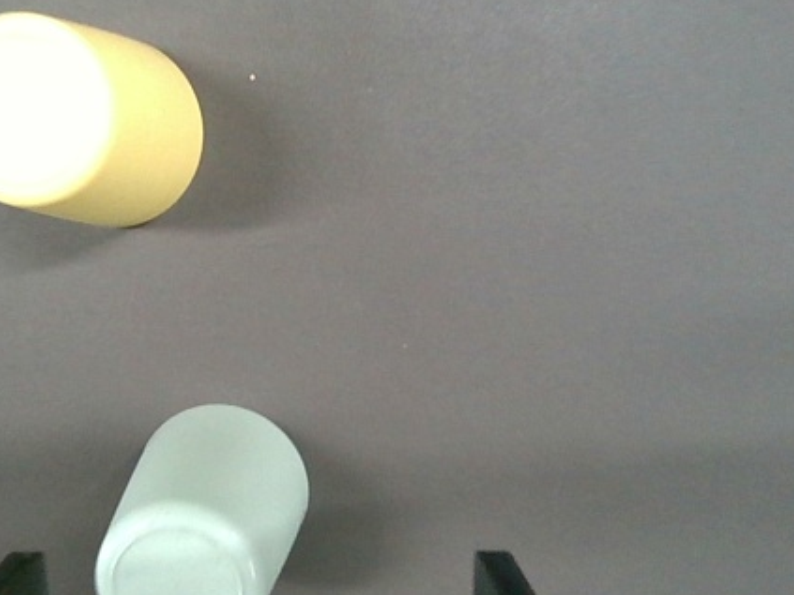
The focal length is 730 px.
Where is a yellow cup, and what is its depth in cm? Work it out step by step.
Position in the image: (64, 117)
Edges: (44, 212), (90, 26)
Size in the image = sqrt((90 - 44)**2 + (212 - 26)**2) = 192 px
Real size ~ 5.8 cm
Distance from the camera = focal length * real size / size in the image = 730 * 5.8 / 192 = 22.1 cm
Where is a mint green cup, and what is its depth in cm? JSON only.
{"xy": [201, 528], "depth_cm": 21.8}
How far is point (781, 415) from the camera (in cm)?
29.9
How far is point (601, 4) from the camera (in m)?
0.276
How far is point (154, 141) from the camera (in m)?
0.246
